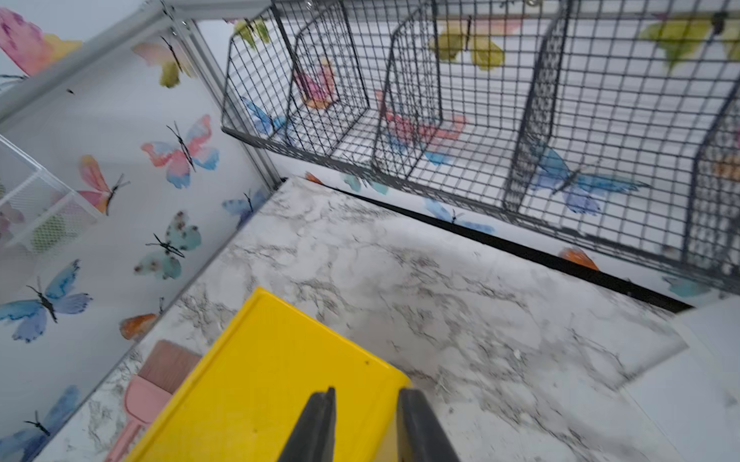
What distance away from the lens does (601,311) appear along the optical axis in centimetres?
48.8

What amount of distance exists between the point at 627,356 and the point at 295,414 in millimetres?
428

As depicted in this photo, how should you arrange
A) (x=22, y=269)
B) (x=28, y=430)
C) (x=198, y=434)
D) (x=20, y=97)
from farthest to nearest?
(x=28, y=430)
(x=20, y=97)
(x=22, y=269)
(x=198, y=434)

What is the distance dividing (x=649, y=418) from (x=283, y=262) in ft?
1.898

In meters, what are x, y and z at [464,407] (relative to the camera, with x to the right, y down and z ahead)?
(0.123, 0.217, 0.454)

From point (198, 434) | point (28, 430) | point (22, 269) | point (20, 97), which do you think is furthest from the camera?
point (28, 430)

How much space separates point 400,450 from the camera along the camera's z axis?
0.252ft

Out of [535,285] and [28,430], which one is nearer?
[535,285]

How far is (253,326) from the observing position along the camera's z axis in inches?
12.99

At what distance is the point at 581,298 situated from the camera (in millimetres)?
503

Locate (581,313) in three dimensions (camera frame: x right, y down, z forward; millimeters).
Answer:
(299, 109, 492)

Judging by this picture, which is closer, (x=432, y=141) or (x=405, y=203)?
(x=432, y=141)

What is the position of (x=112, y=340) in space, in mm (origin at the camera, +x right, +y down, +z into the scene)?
(-512, 202, 650)

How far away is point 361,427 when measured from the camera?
0.260m

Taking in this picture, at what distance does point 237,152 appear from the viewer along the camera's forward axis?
30.05 inches

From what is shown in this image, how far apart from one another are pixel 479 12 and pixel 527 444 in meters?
0.453

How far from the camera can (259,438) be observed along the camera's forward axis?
0.887 ft

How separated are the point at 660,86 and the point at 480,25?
162 millimetres

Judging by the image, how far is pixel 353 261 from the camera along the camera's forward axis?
2.073 feet

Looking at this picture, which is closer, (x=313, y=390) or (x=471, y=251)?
(x=313, y=390)

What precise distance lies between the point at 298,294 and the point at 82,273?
38.4 centimetres

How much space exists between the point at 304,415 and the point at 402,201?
1.968 ft

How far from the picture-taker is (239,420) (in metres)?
0.282
